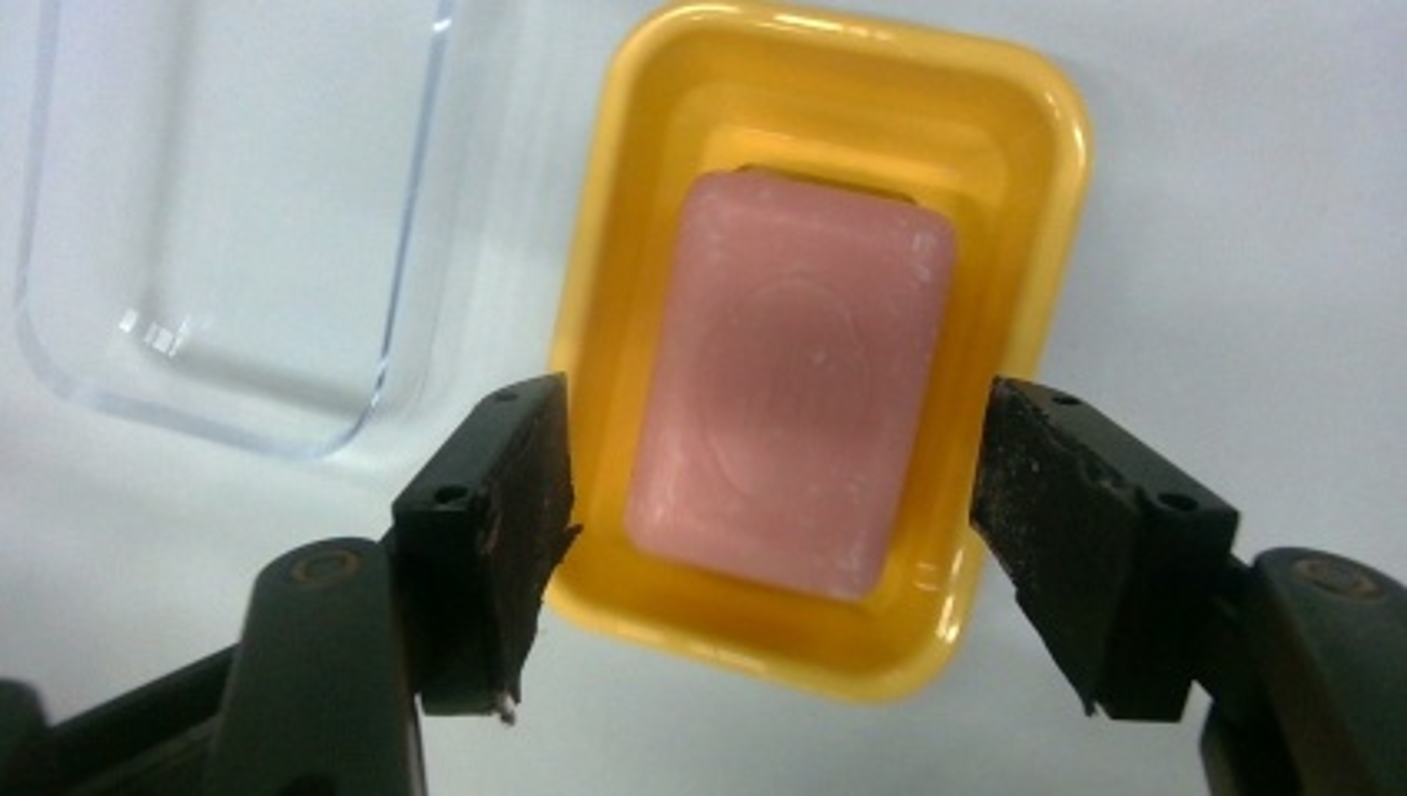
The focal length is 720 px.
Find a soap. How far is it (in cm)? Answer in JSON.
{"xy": [794, 383], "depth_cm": 13.5}
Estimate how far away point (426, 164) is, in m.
0.185
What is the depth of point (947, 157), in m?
0.153
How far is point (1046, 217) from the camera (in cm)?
13.1
